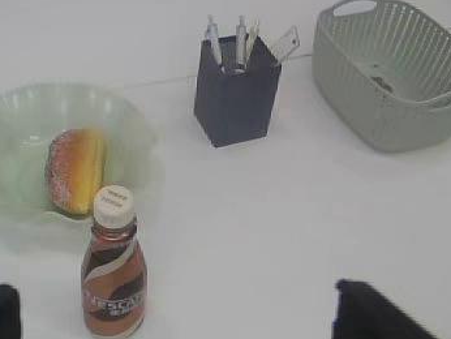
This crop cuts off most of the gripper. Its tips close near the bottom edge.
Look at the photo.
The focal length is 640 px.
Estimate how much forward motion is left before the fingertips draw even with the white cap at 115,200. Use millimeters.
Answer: 344 millimeters
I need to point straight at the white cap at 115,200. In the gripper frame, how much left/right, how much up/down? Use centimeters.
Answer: Left by 4.4 centimeters, down by 13.1 centimeters
